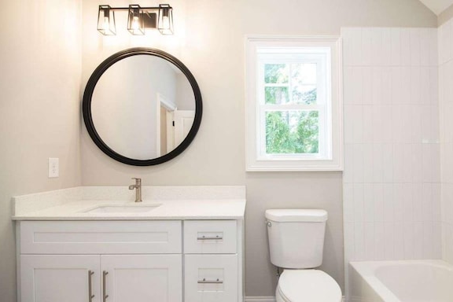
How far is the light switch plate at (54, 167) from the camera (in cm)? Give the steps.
Edge pixels: (53, 157), (53, 177)
True size ≈ 12.5 cm
Apparent size = 177 - 157 = 20 px
Focal length ≈ 250 px
Depth = focal length · true size / apparent size = 250 · 12.5 / 20 = 156.2 cm
